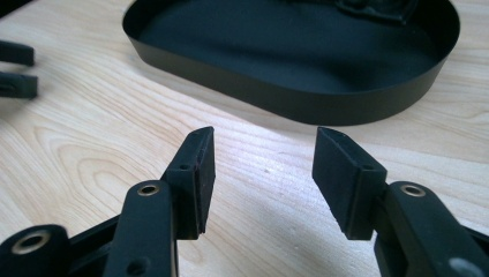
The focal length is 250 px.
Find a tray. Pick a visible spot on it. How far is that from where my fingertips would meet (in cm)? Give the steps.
Where the fingertips would meet: at (263, 153), depth ≈ 11.2 cm
Tray: at (277, 98), depth ≈ 16.3 cm
Ahead = object depth - fingertip depth = 16.3 - 11.2 = 5.1 cm
Right of the fingertips ≈ 1.3 cm
Down from the fingertips ≈ -3.2 cm
Total distance = √(ahead² + right² + down²) = √(5.1² + 1.3² + (-3.2)²) = 6.2 cm
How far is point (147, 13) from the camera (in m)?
0.288
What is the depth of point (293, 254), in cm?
12.4
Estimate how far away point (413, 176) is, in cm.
13.5
